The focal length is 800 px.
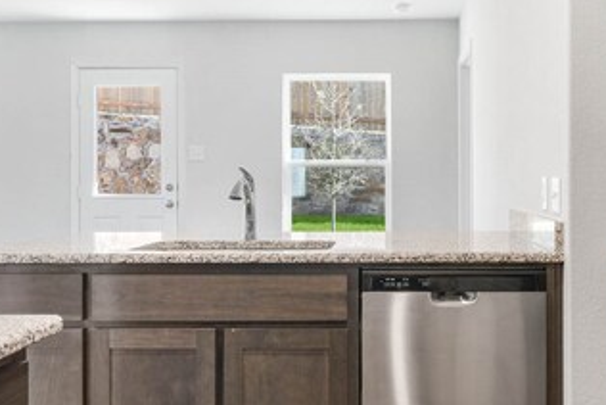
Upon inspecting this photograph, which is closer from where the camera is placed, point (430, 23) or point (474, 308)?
point (474, 308)

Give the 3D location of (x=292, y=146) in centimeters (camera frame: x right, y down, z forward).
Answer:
(-8, -44, 643)

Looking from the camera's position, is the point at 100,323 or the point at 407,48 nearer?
the point at 100,323

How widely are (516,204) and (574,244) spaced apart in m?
1.10

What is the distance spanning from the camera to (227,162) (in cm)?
640

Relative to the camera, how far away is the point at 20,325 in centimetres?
134

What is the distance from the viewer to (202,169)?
6.43 m

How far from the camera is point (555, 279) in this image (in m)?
2.42

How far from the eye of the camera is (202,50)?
6.38 metres

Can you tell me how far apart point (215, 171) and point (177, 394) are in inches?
154

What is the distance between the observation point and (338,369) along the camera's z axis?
2.52 metres

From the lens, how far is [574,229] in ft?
7.65

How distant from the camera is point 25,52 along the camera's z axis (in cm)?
659

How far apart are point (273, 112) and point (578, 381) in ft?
14.2

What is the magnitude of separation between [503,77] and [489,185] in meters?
0.83

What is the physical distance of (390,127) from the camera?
20.6ft

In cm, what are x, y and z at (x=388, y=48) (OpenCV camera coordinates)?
(67, -120, 621)

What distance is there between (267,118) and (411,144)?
1.15 m

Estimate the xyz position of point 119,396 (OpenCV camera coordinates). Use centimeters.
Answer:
(-57, 61, 261)

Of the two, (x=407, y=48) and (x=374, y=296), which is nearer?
(x=374, y=296)

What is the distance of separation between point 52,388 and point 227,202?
3.85m
